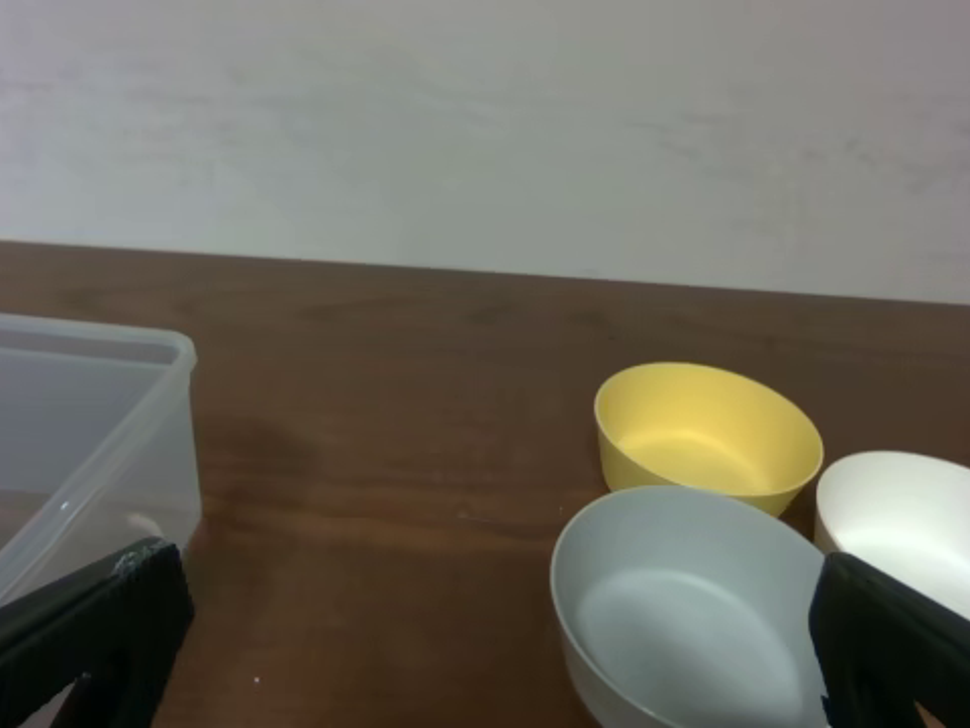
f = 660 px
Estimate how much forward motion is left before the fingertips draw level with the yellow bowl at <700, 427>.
approximately 11.3 inches
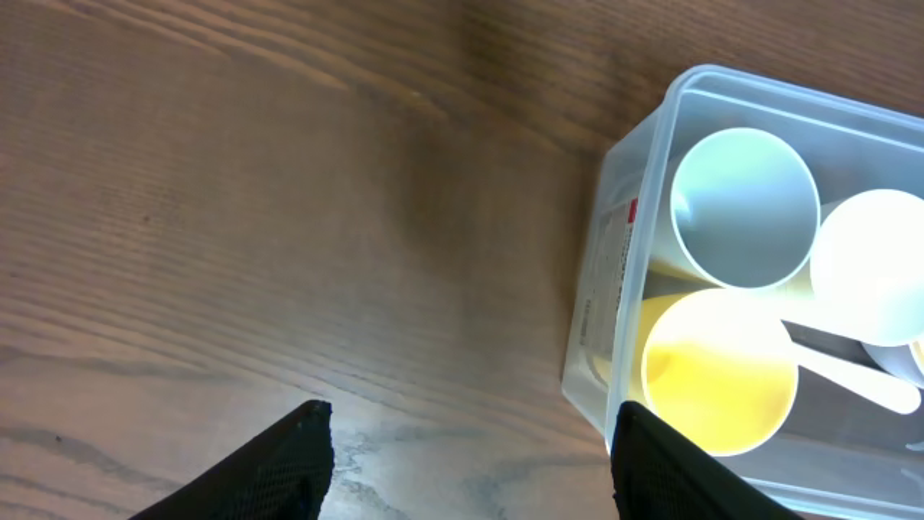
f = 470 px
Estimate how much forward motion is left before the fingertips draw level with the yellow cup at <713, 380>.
approximately 5.0 inches
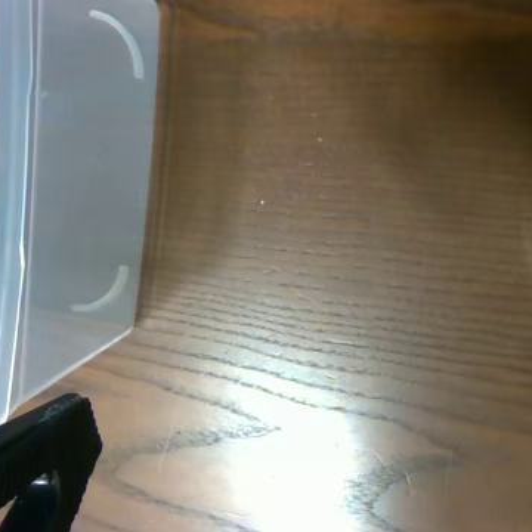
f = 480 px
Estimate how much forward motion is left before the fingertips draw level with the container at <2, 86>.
approximately 3.2 inches
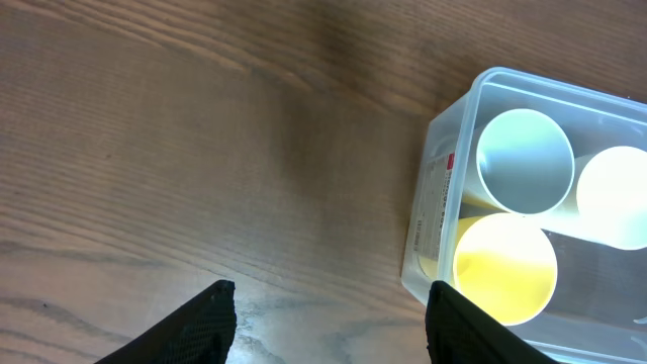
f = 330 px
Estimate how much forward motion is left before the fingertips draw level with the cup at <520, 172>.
approximately 6.5 inches
